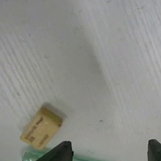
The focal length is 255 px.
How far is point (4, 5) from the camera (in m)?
0.183
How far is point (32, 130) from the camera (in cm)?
21.5
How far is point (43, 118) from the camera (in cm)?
21.1
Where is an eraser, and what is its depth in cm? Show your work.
Position in the image: (41, 126)
Edges: (29, 145), (54, 111)
Span in the image = sqrt((54 - 29)**2 + (145 - 111)**2) = 42 px
Physical span ~ 3.6 cm
Depth = focal length * physical span / span in the image = 255 * 3.6 / 42 = 21.9 cm
